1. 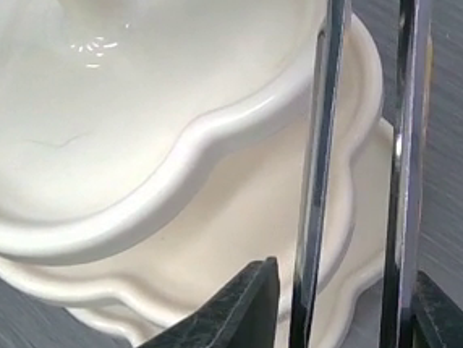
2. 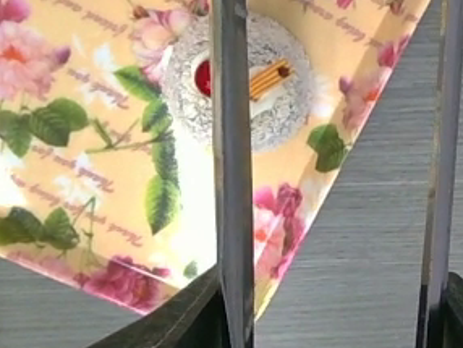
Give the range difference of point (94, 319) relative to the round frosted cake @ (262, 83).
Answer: Taking the round frosted cake @ (262, 83) as the reference, point (94, 319) is farther away by 7.3 cm.
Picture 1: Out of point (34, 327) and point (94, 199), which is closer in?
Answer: In the depth comparison of point (34, 327) and point (94, 199), the closer one is point (94, 199).
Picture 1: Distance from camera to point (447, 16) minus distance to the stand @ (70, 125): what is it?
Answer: The depth gap between the stand @ (70, 125) and the farther point (447, 16) is 25.9 cm.
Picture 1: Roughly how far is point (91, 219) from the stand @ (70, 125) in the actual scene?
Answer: The real-world distance between point (91, 219) and the stand @ (70, 125) is approximately 4.8 cm.
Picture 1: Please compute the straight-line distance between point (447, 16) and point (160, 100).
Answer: The distance separating point (447, 16) and point (160, 100) is roughly 35.3 cm.
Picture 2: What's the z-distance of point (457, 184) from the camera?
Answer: From where the picture was taken, point (457, 184) is about 26.5 cm away.
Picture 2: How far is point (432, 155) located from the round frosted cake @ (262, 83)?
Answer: Point (432, 155) and the round frosted cake @ (262, 83) are 8.7 cm apart.
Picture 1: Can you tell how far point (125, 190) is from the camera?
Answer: The camera depth at point (125, 190) is 23.8 cm.
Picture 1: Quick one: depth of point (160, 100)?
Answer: Point (160, 100) sits 25.2 cm from the camera.
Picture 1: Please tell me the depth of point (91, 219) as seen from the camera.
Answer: The camera sees point (91, 219) at a depth of 22.7 cm.
